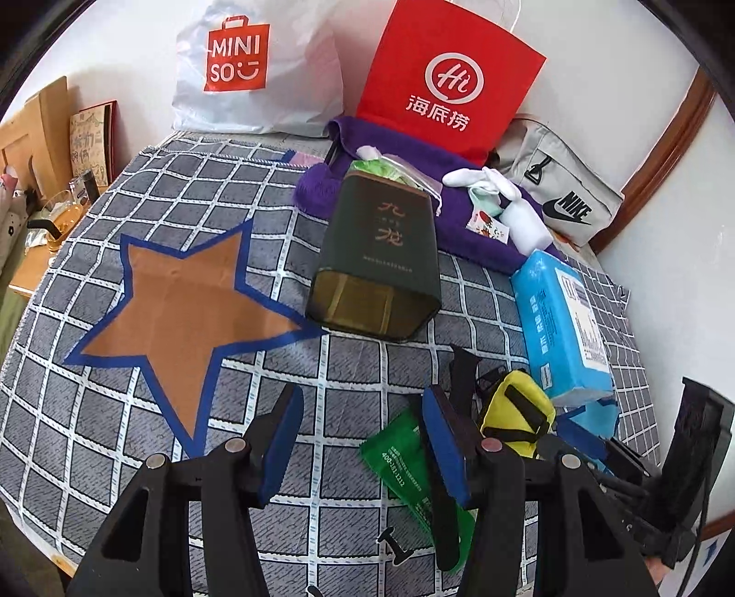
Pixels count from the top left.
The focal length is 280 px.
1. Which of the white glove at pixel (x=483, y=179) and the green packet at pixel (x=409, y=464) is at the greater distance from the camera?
the white glove
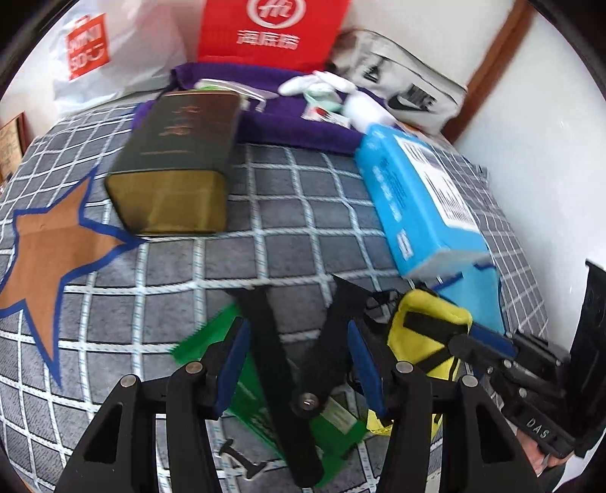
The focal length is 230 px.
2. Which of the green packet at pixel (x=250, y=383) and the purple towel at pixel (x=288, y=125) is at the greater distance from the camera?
the purple towel
